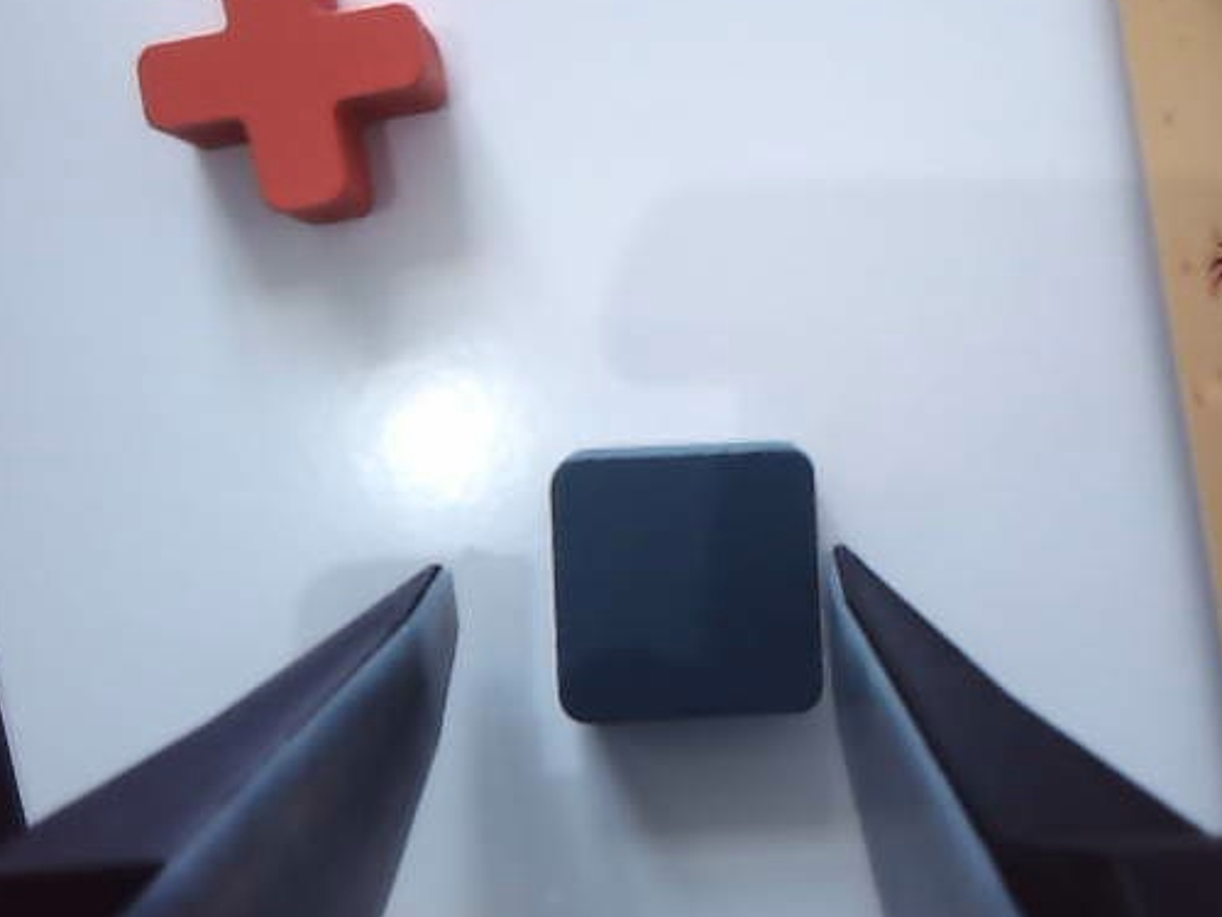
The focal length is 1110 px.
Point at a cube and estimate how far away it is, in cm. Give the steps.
Location: (685, 580)
Opposite edges: (683, 445), (693, 719)
Apparent size = sqrt((693 - 683)^2 + (719 - 445)^2) = 274 px
True size: about 3.6 cm
Depth = focal length * true size / apparent size = 1110 * 3.6 / 274 = 14.6 cm
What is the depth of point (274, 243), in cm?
15.8
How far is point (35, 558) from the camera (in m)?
0.16
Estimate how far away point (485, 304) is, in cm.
15.8
